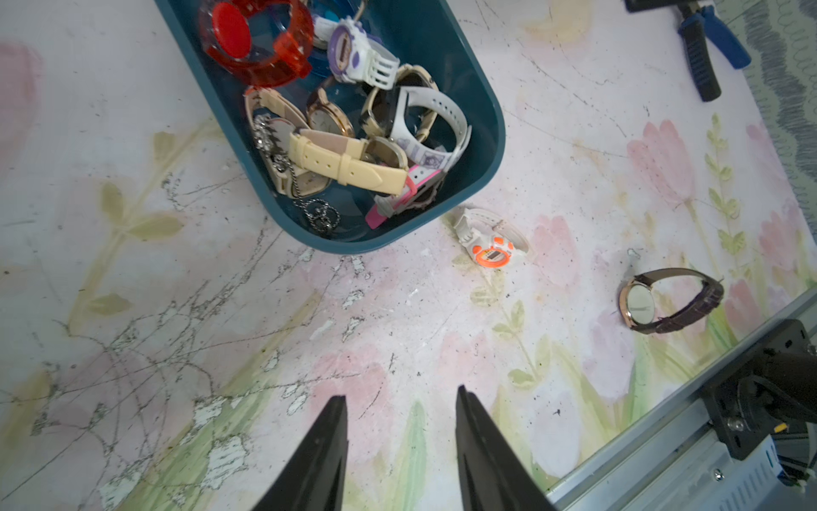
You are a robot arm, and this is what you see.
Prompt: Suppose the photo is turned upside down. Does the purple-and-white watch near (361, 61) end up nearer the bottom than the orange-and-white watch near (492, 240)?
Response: Yes

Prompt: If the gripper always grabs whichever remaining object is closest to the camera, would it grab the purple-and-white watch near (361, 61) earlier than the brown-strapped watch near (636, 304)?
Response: Yes

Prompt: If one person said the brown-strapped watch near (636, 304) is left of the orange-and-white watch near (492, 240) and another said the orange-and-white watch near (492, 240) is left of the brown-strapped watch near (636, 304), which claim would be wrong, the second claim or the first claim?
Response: The first claim

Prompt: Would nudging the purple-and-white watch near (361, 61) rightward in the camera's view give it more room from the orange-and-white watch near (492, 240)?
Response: No

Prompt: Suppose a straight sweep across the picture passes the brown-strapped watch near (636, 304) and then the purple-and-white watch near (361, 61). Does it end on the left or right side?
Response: Left

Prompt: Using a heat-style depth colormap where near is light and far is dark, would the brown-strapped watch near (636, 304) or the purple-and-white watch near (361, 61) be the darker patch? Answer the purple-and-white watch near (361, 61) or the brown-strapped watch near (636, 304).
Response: The brown-strapped watch

